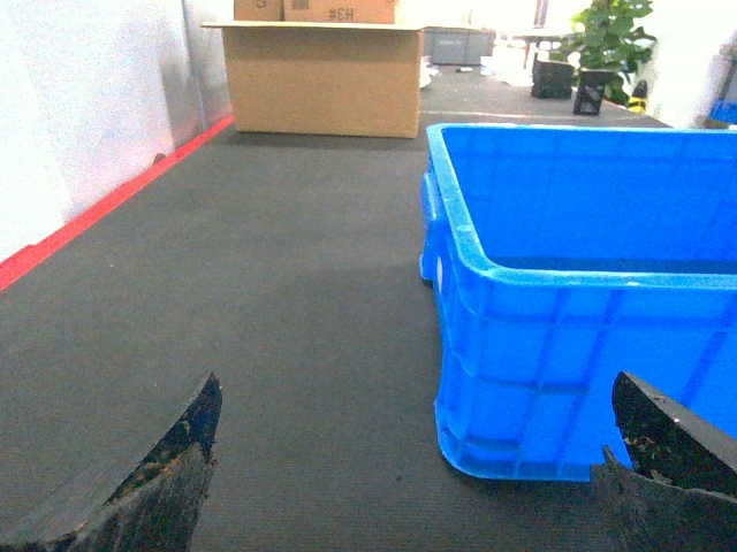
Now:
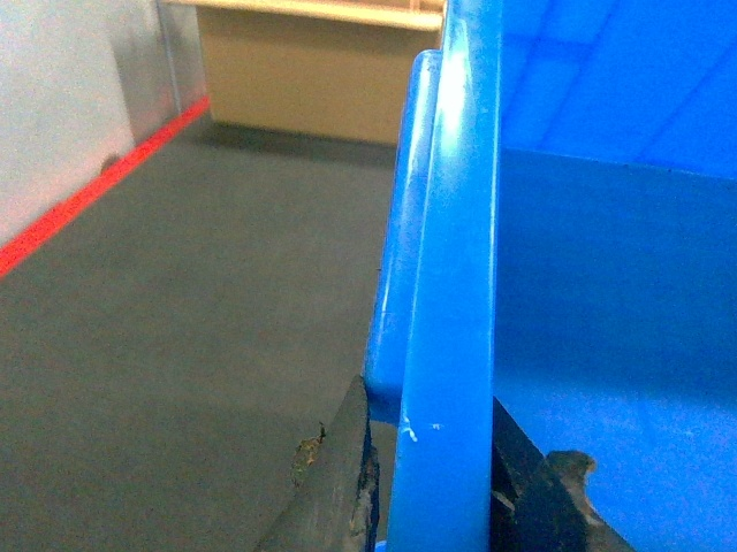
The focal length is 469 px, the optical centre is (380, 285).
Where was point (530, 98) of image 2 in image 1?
out of view
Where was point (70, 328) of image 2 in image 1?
[167, 239]
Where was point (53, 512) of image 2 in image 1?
[194, 313]
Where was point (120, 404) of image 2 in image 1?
[221, 269]
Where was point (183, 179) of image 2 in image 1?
[223, 164]
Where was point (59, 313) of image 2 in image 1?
[155, 233]
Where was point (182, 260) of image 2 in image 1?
[239, 204]
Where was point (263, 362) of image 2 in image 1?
[321, 246]
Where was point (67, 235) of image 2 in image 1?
[142, 197]
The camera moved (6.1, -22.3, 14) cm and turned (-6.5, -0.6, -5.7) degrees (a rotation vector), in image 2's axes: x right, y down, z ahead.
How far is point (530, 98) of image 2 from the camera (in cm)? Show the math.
Match in image 1: out of view, so can't triangulate
Estimated depth ≈ 26.5 cm
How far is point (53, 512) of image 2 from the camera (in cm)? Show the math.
Match in image 1: (194, 313)
Lens distortion: small
Without the rotation = (194, 313) rotated by (6.5, 0.6, 5.7) degrees = (200, 241)
Parallax in y = 241 − 512 = -271 px
Pixels from centre = 241 − 285 = -44 px
Depth = (focal length × move down − pixels from centre × move ahead) ÷ parallax = (469 × (-22.3) − (-44) × 14) ÷ (-271) = (-10458.7 − (-616)) ÷ (-271) = -9842.7 ÷ (-271) = 36.3 cm
